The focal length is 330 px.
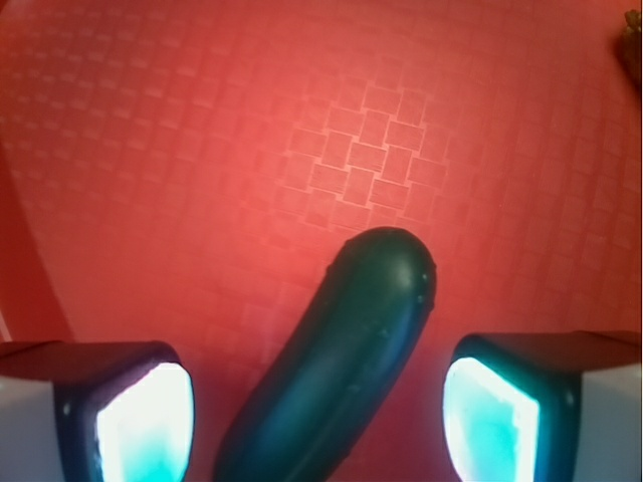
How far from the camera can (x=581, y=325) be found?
95 millimetres

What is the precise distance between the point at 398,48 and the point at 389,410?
112 millimetres

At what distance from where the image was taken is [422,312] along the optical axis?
8.2cm

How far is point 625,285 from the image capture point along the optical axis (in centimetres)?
9.4

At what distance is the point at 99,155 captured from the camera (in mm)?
108

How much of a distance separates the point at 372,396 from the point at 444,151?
0.074 m

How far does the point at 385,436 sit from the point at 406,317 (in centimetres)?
4.4

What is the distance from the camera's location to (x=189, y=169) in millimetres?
106

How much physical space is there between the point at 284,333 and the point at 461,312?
5.4 cm

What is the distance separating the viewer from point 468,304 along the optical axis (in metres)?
0.098

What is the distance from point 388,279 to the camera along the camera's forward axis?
81mm

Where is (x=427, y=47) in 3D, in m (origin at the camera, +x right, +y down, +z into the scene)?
(0.039, -0.063, 0.102)

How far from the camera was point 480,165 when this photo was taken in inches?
3.91

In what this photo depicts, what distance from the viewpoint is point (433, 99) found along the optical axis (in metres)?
0.101

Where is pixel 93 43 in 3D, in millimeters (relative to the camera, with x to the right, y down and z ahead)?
(-76, -73, 110)

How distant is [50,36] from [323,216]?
0.123 m

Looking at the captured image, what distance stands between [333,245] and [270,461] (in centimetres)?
6.1

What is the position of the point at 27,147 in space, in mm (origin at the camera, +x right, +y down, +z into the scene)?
(-99, -35, 110)
